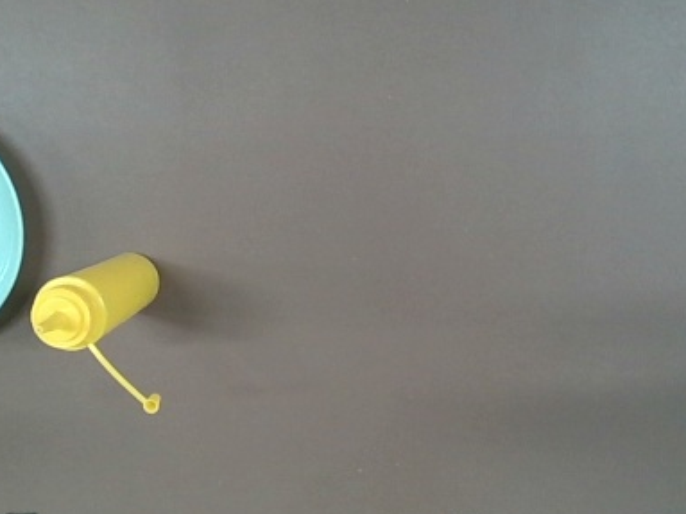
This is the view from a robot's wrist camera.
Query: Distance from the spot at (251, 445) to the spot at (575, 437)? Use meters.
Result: about 0.271 m
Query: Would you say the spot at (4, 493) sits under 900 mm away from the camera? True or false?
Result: true
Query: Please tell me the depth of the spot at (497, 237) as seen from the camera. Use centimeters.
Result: about 55.9 cm
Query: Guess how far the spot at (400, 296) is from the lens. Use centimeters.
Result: about 56.4 cm
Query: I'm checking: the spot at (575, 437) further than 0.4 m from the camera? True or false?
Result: true
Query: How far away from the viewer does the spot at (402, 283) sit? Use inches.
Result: about 22.2 in
